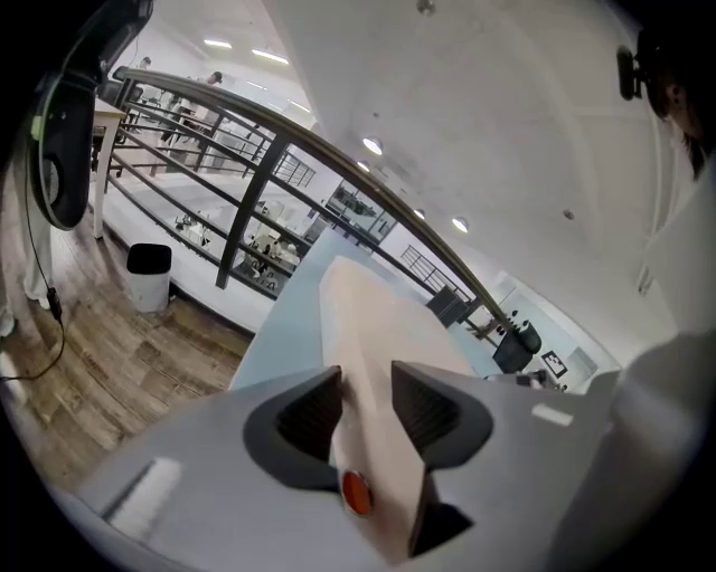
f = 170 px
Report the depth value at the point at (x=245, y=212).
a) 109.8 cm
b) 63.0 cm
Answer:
b) 63.0 cm
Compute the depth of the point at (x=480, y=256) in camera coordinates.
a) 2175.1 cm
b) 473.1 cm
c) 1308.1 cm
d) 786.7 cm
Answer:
b) 473.1 cm
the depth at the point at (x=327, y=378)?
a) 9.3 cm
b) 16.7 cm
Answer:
a) 9.3 cm
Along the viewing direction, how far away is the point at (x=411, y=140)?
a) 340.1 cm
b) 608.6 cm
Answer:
a) 340.1 cm
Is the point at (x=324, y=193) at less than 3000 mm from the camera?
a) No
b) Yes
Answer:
a) No
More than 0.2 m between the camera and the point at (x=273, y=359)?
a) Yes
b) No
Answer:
b) No
